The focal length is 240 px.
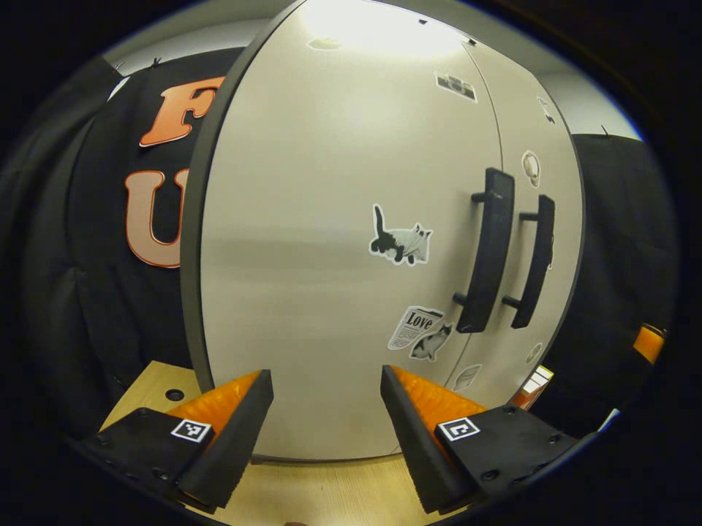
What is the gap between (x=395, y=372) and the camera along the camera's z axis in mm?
134

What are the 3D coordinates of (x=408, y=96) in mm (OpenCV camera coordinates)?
(65, -192, 175)

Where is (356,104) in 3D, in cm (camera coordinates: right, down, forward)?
(1.0, -16.3, 16.6)

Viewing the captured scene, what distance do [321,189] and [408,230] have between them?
0.09 m

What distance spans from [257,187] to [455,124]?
21.9cm

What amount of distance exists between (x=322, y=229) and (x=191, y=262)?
116 millimetres

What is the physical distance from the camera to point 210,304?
0.575 feet

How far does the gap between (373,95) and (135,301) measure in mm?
871

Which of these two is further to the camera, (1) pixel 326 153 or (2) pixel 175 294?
(2) pixel 175 294

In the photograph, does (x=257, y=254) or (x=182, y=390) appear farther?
(x=182, y=390)

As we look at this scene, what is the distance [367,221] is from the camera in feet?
0.64

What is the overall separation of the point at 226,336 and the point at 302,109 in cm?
24.2

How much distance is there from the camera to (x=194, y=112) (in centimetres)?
46.2

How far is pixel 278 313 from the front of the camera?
193 mm

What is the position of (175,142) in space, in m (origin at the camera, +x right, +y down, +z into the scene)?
(-0.509, -0.420, 0.463)

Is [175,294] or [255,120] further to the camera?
[175,294]

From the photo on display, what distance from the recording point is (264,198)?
0.552ft

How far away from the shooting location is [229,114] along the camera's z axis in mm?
142

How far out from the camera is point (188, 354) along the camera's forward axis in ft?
2.03

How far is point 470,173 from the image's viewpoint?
211mm

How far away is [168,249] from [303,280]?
0.59 m
